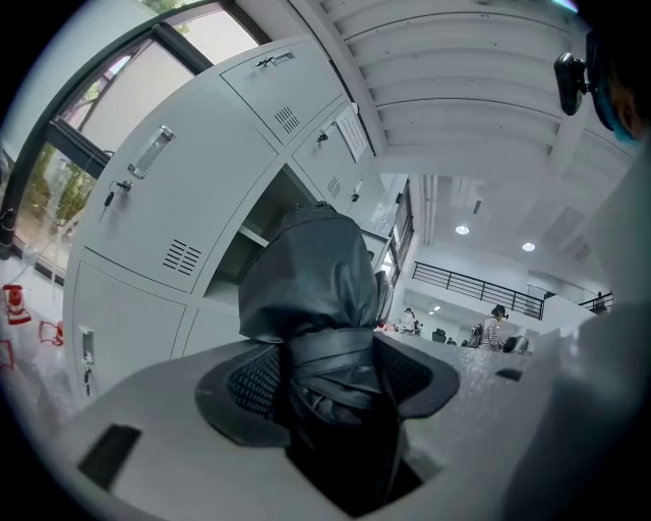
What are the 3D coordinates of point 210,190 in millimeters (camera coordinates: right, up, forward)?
(-251, 149, 269)

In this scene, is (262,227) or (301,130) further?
(262,227)

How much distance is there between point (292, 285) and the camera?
0.08 m

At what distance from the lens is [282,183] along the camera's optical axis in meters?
0.55

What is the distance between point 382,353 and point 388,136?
2090 millimetres

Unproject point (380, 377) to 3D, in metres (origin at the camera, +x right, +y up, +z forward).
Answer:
(0.036, -0.079, 0.085)

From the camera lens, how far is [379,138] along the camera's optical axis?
1.36 meters

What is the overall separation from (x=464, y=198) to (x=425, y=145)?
3599mm

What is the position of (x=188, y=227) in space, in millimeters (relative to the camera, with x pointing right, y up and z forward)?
(-290, 68, 256)

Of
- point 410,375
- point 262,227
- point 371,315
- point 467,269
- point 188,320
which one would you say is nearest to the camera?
point 410,375

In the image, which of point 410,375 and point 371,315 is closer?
point 410,375

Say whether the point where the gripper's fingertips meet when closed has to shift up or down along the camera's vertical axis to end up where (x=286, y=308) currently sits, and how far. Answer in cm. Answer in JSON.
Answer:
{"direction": "up", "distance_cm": 2.6}

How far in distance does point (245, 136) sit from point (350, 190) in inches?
18.76

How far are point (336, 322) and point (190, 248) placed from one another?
0.36 metres

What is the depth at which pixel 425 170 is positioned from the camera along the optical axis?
1.31 metres

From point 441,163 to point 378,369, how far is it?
181.9 cm

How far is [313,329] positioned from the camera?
0.282ft

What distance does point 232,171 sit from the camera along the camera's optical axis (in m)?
0.29

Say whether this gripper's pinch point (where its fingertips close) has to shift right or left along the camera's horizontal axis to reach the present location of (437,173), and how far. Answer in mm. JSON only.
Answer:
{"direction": "right", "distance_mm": 1129}

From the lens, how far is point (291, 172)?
0.42 metres

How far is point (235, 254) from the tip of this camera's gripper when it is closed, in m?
0.79

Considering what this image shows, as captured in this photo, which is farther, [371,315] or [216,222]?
[216,222]

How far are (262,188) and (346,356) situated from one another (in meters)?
0.41

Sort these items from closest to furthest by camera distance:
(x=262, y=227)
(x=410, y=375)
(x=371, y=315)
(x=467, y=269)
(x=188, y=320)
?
(x=410, y=375), (x=371, y=315), (x=188, y=320), (x=262, y=227), (x=467, y=269)

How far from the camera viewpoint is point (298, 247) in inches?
3.75

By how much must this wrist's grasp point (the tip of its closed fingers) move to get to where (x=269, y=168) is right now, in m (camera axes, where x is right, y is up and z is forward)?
(-0.159, 0.295, 0.247)

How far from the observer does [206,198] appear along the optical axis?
0.27 m
